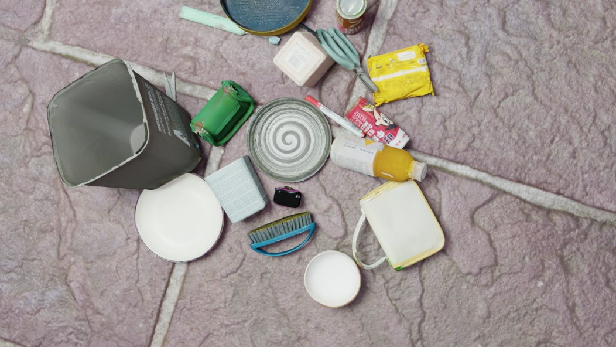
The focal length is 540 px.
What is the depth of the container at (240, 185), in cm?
110.2
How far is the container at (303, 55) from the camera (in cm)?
107.1
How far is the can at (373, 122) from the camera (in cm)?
109.2
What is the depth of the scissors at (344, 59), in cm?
105.7
